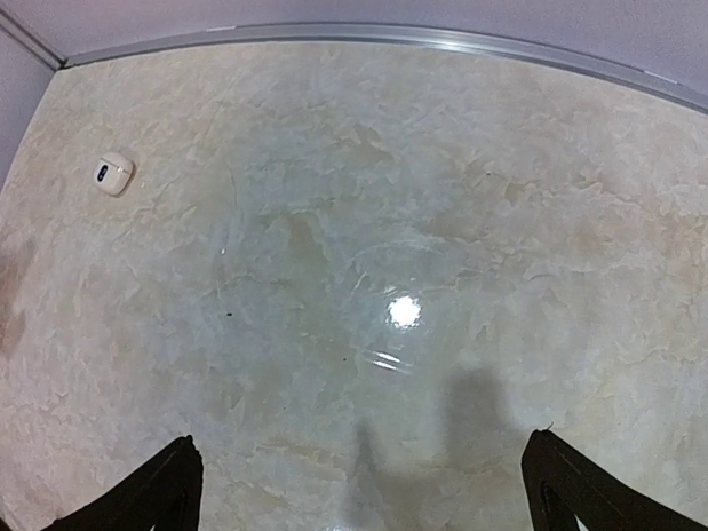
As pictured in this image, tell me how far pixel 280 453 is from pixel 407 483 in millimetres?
101

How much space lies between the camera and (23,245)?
1.306 ft

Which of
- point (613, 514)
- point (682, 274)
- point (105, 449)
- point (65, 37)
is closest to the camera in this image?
point (613, 514)

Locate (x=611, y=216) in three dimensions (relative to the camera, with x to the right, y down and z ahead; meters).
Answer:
(0.209, -0.039, 0.268)

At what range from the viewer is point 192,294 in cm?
32.4

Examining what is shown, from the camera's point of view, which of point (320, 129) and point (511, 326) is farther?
point (320, 129)

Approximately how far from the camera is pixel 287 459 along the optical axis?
10.91 inches

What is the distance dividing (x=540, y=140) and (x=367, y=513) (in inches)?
13.06

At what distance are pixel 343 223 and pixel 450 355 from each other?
5.16 inches

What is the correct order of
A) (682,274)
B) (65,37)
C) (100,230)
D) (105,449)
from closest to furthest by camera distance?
(682,274) → (105,449) → (100,230) → (65,37)

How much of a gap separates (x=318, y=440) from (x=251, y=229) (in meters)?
0.181

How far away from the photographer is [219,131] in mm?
359

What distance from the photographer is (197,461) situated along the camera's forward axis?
0.093 m

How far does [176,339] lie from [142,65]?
36.7cm

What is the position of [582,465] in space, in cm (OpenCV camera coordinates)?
(5.1, 4.5, 6.9)

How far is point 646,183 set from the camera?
26.6 centimetres

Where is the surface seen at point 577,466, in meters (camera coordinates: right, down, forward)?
(0.049, 0.045, 0.069)

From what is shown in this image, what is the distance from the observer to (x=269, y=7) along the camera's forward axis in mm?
369

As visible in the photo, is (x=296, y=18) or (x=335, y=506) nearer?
(x=335, y=506)

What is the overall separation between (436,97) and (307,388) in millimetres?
268

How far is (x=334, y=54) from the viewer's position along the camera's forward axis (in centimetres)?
35.4

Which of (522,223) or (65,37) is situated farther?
(65,37)

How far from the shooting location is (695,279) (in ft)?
0.789
